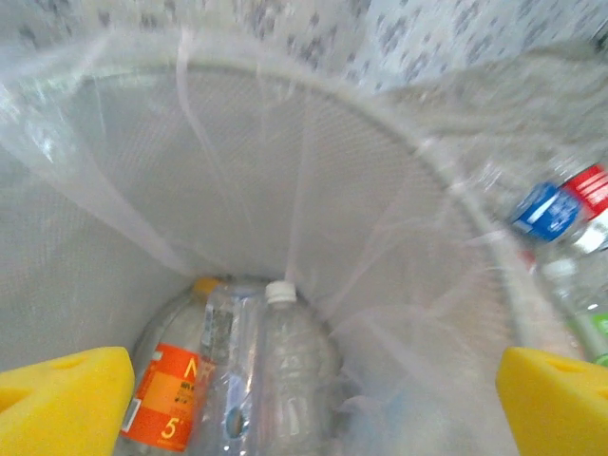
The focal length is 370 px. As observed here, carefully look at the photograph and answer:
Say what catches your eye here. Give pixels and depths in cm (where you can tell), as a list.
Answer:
- clear white-capped plastic bottle (290, 371)
- round translucent pale-grey plastic bin (238, 171): 21.9 cm
- orange-labelled bottle (166, 404): 30.5 cm
- clear liner bag (96, 181)

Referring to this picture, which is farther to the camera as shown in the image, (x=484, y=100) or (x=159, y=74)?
(x=484, y=100)

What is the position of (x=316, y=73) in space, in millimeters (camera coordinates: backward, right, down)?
(-178, 4, -74)

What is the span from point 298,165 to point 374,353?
142 millimetres

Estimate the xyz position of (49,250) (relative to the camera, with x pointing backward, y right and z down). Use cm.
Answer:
(-21.1, -14.8, 1.2)

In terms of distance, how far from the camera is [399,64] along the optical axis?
524 mm

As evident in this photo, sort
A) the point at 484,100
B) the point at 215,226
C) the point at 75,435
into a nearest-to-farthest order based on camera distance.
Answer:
the point at 75,435
the point at 215,226
the point at 484,100

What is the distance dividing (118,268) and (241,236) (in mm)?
92

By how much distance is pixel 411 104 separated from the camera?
55.7 cm

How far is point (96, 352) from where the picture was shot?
0.085 meters

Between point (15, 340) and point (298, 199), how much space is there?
0.592 ft

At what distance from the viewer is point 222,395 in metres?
0.309

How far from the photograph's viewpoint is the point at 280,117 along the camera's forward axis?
183 mm

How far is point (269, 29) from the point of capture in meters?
0.391

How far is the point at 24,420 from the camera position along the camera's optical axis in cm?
6.1

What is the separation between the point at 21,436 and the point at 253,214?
203mm

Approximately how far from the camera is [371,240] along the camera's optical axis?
21.0 centimetres

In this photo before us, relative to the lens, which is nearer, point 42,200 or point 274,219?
point 42,200
